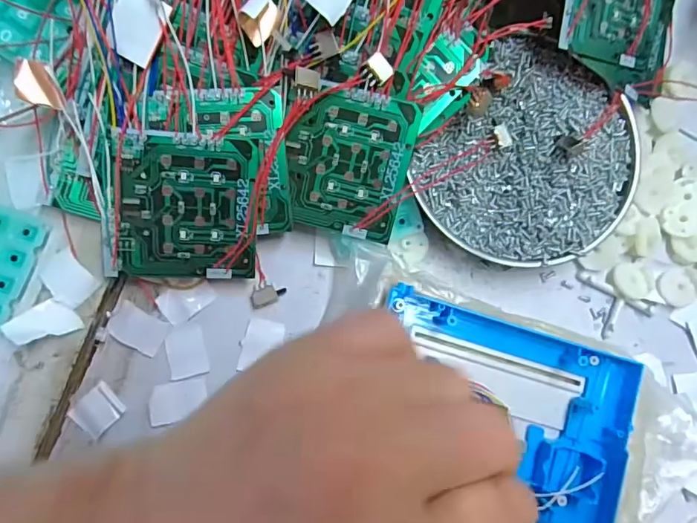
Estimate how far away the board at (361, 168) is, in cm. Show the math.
Endpoints: (352, 89), (352, 225)
True size: about 6.9 cm
Size in pixels = 225 - 89 = 136 px
Focal length: about 470 px
Distance = focal length * true size / size in pixels = 470 * 6.9 / 136 = 23.8 cm
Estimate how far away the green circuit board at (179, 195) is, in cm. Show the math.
Endpoints: (188, 133), (188, 277)
True size: about 7.2 cm
Size in pixels = 277 - 133 = 144 px
Distance = focal length * true size / size in pixels = 470 * 7.2 / 144 = 23.5 cm
